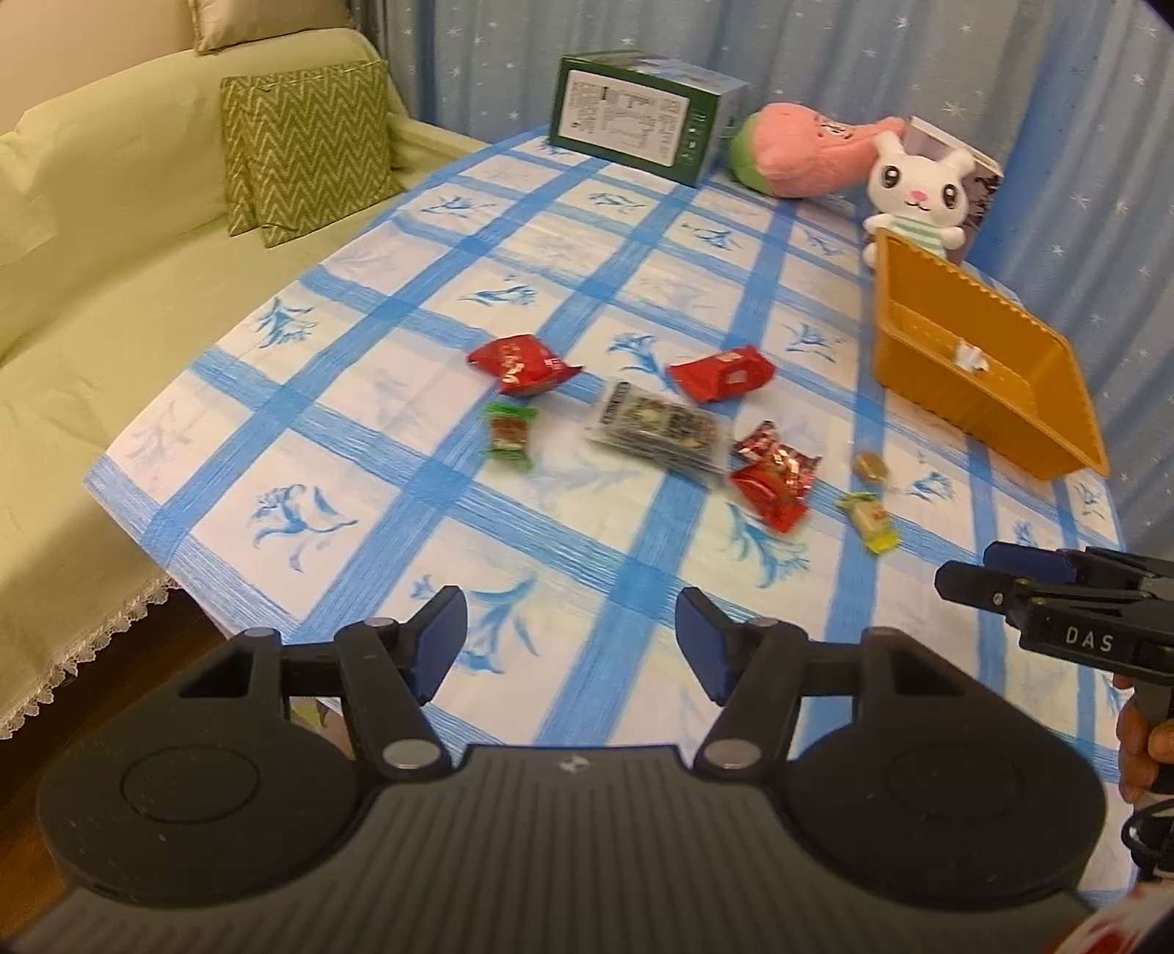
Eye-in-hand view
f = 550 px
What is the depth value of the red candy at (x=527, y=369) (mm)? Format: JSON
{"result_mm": 311}
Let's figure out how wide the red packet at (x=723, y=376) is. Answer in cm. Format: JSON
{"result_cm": 3}
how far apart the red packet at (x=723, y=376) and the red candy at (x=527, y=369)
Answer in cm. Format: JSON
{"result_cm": 13}
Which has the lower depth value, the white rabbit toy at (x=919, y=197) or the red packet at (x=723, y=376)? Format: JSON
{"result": "red packet"}
